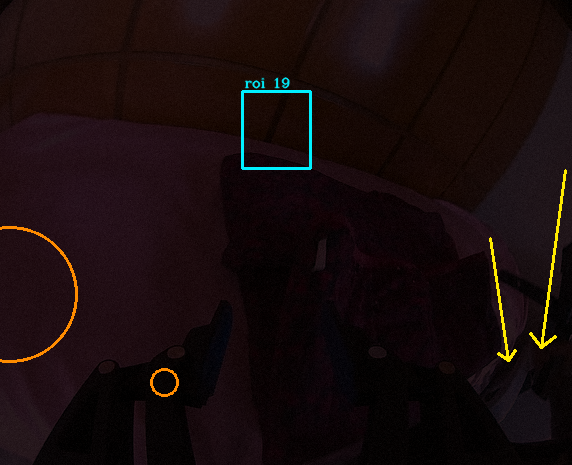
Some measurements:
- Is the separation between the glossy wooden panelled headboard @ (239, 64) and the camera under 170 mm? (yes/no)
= no
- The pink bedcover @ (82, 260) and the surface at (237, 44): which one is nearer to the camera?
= pink bedcover @ (82, 260)
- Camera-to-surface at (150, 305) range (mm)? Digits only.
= 172
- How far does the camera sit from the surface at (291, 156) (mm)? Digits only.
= 499
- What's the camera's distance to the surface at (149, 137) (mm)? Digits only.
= 361
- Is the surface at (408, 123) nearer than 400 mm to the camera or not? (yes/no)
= no
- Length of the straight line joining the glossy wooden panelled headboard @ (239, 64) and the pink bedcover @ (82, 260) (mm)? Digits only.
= 450
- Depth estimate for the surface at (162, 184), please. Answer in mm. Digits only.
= 281
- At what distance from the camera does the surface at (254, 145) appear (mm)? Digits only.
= 477
